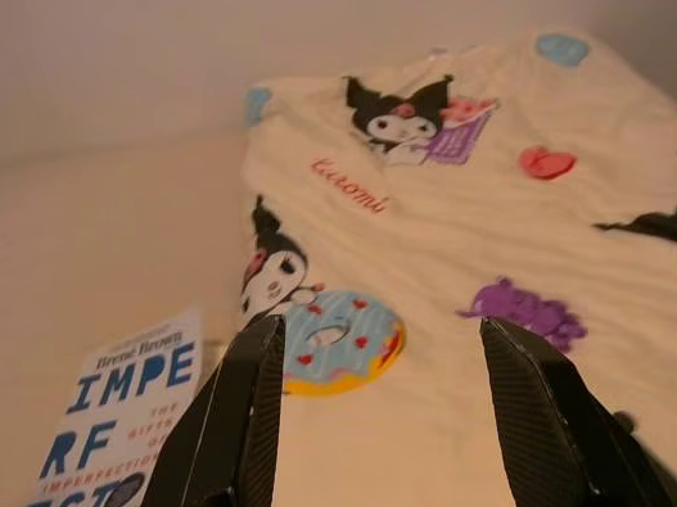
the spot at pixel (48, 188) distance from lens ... 0.836 metres
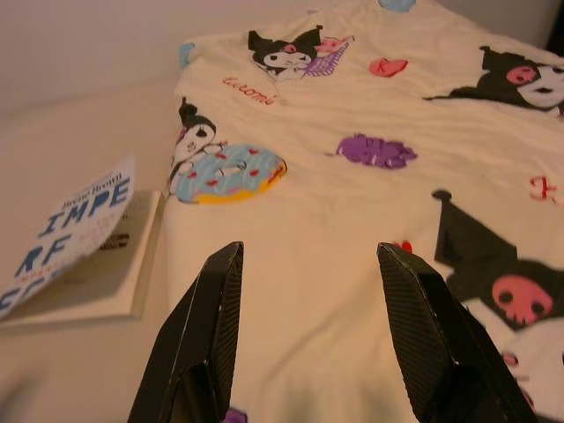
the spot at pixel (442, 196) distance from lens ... 0.368 metres
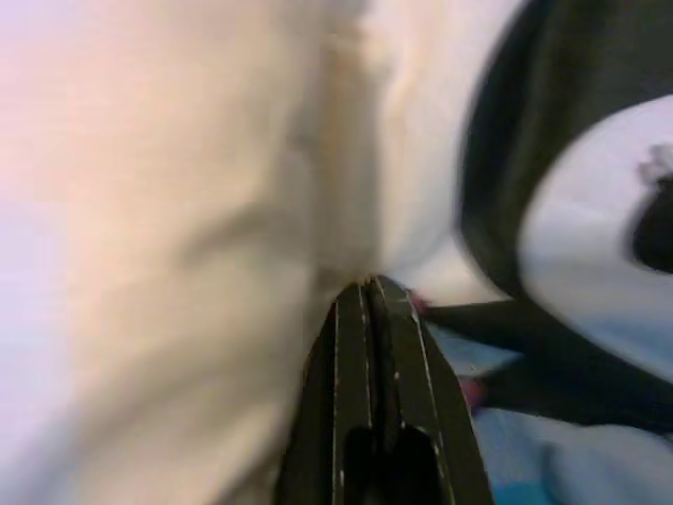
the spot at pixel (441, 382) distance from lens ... 0.070 metres
